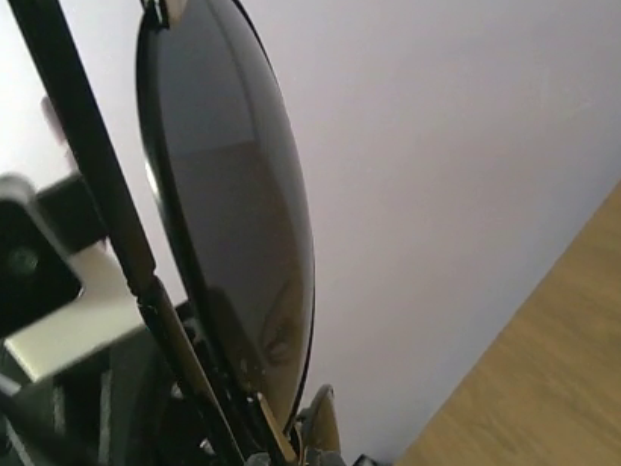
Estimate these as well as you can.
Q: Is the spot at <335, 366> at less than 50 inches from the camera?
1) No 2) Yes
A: 2
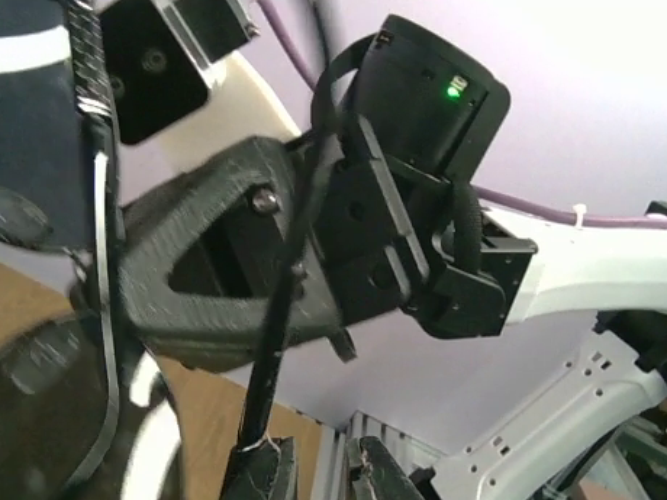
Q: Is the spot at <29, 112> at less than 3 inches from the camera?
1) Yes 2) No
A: 2
